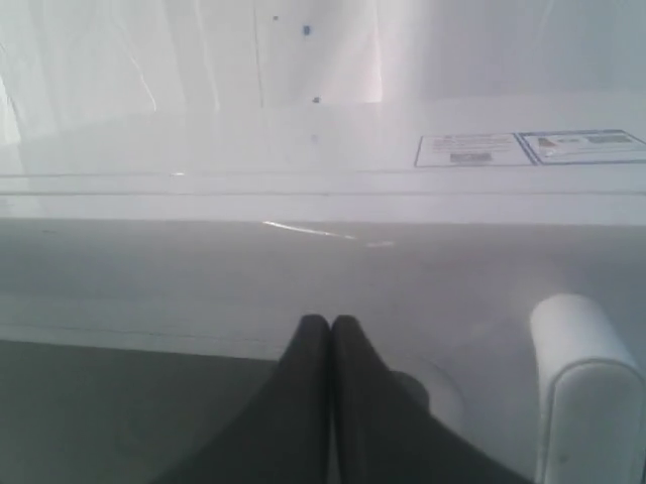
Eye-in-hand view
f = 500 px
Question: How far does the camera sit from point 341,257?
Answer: The depth is 5.8 inches.

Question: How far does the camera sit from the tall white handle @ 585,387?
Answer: The depth is 4.4 inches.

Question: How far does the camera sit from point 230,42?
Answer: The depth is 22.3 inches.

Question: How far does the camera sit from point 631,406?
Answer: The depth is 4.4 inches.

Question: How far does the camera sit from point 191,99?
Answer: The depth is 23.8 inches.

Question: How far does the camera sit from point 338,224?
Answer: The depth is 5.8 inches.

